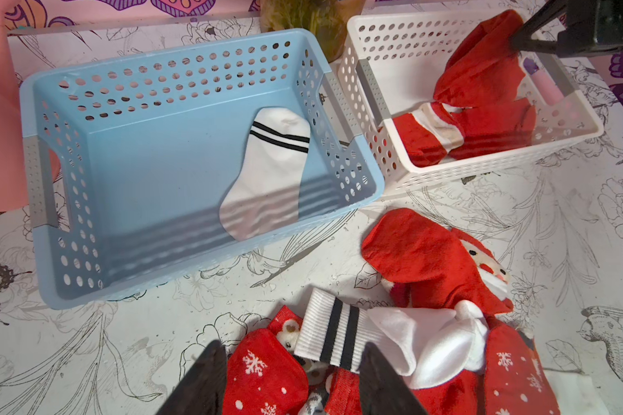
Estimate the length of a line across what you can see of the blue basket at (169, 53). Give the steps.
Physical span ≈ 29.3 cm
Opposite edges: (28, 196), (355, 125)
Span in pixels = √((355 - 28)² + (196 - 125)²) = 335 px
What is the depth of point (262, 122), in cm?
35.9
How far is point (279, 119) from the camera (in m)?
0.361
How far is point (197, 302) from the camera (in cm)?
28.8
